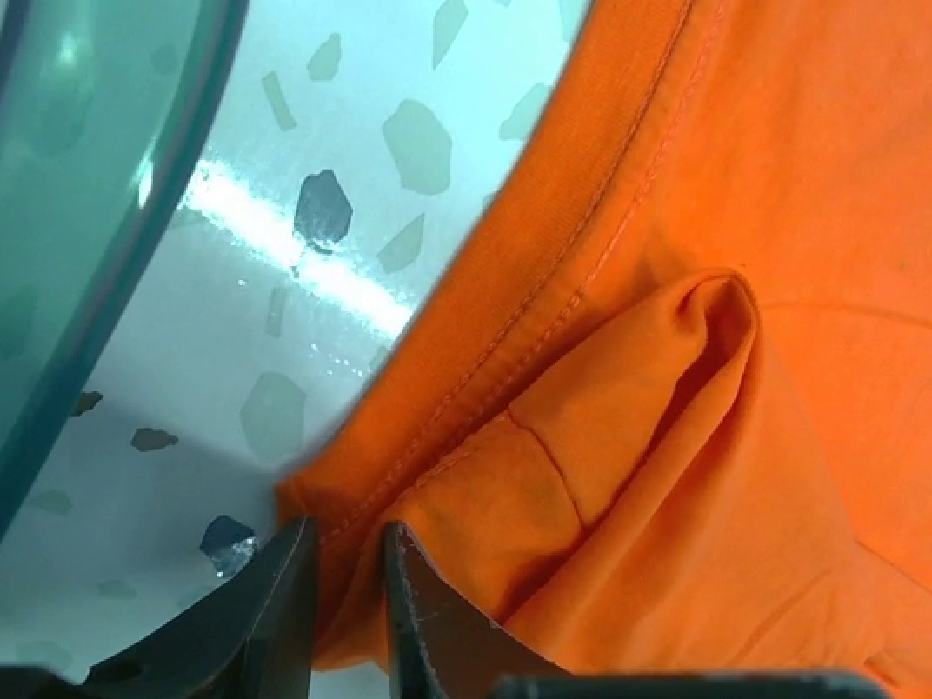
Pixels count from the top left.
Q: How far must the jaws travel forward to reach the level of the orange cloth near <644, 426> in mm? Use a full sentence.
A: Moving straight along its axis, the tool tip reaches the level of the orange cloth near <644, 426> after 21 millimetres.
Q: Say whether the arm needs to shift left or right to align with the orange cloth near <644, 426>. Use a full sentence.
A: From the hand's current position, the orange cloth near <644, 426> is to the right.
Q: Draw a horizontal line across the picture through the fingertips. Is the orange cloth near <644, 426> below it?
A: No.
